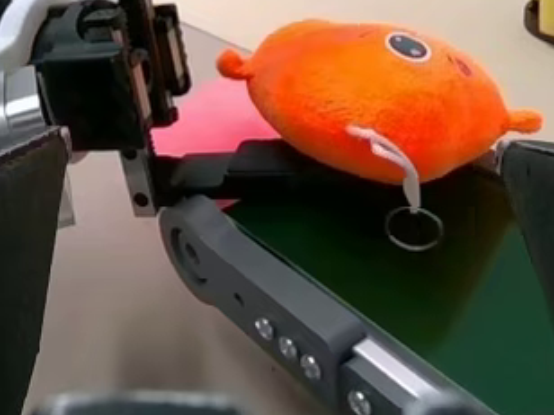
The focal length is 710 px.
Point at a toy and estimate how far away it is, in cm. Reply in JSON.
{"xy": [382, 97], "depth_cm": 23.8}
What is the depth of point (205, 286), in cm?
25.6
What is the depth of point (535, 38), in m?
0.51
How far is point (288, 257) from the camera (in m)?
0.24
